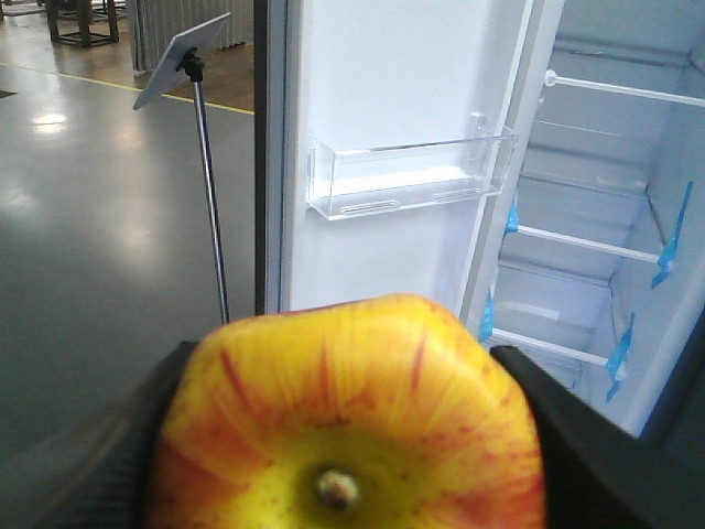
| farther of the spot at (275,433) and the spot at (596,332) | the spot at (596,332) |
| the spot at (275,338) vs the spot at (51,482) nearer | the spot at (51,482) |
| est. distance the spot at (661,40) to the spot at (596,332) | 28.3 inches |
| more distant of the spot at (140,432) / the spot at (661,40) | the spot at (661,40) |
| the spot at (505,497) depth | 3.2 inches |
